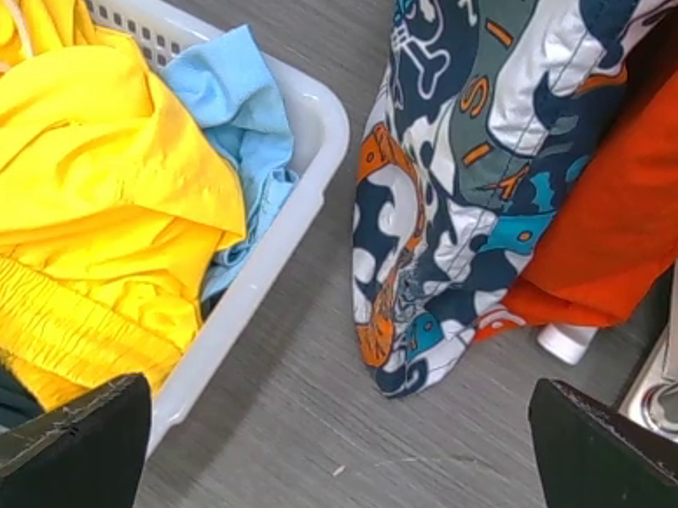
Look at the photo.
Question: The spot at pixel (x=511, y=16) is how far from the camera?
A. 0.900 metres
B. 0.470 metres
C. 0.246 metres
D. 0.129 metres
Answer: C. 0.246 metres

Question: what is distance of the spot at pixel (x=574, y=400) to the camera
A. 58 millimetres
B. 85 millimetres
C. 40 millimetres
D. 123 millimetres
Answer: D. 123 millimetres

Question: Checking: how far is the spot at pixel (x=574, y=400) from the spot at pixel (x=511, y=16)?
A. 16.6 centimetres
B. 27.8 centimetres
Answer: A. 16.6 centimetres

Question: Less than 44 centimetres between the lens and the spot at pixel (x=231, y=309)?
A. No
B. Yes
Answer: B. Yes

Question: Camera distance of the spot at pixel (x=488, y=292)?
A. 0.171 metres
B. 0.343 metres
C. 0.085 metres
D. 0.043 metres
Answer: B. 0.343 metres

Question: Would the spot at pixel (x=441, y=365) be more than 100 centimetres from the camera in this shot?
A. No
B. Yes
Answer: A. No

